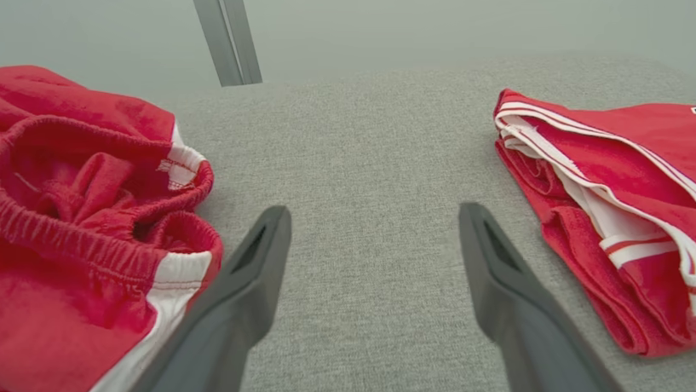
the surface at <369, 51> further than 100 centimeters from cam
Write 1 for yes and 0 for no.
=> 0
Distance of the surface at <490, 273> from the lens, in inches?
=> 3.3
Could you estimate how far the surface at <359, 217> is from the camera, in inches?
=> 10.0
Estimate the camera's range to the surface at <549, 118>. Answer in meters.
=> 0.255
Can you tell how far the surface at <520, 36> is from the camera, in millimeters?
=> 707
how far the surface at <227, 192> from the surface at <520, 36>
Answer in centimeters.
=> 63.1
